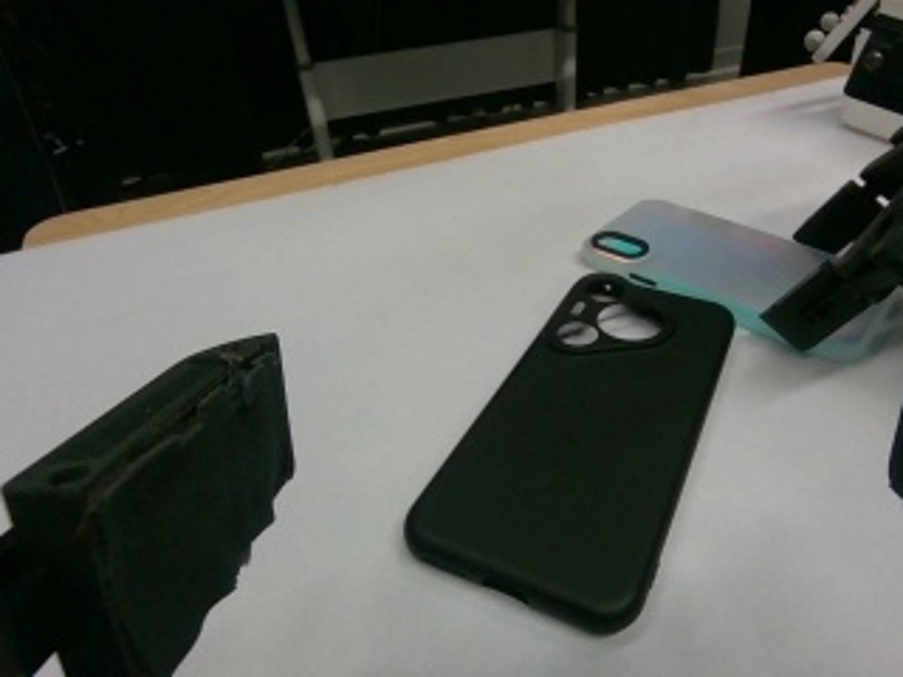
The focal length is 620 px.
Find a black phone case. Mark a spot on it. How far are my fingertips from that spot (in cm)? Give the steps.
Where the fingertips would meet: pixel (585, 379), depth ≈ 11.4 cm
Black phone case: pixel (543, 509), depth ≈ 19.4 cm
Ahead = object depth - fingertip depth = 19.4 - 11.4 = 8.0 cm
Right of the fingertips ≈ -0.6 cm
Down from the fingertips ≈ 4.6 cm
Straight-line distance = √(ahead² + right² + down²) = √(8.0² + (-0.6)² + 4.6²) = 9.2 cm
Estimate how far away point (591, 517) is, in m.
0.191
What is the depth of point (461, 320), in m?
0.291
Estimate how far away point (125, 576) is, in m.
0.058
